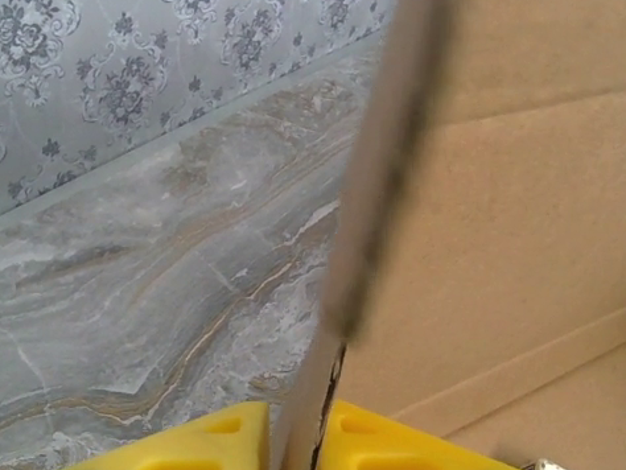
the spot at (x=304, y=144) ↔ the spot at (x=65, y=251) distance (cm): 18
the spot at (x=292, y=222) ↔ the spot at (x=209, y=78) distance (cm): 14
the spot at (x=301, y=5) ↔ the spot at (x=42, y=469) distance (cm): 37
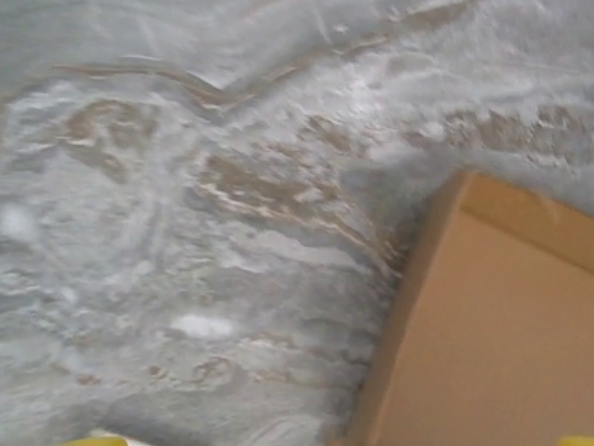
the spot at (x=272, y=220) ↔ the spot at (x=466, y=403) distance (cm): 15
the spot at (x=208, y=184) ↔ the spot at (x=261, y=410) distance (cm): 13
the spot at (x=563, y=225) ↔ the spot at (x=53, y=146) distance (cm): 29
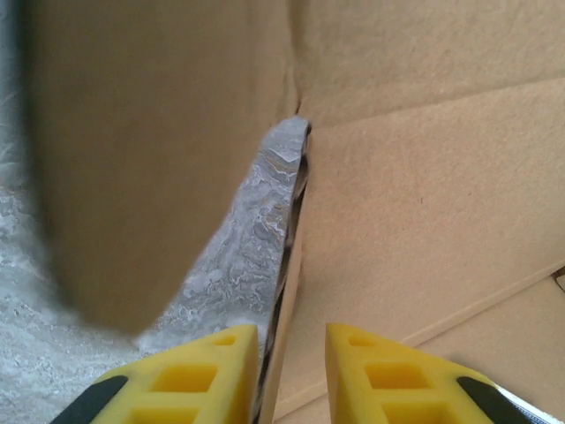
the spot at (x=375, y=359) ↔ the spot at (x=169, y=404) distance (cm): 4
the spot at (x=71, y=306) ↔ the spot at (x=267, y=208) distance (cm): 15
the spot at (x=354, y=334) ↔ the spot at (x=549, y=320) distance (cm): 28
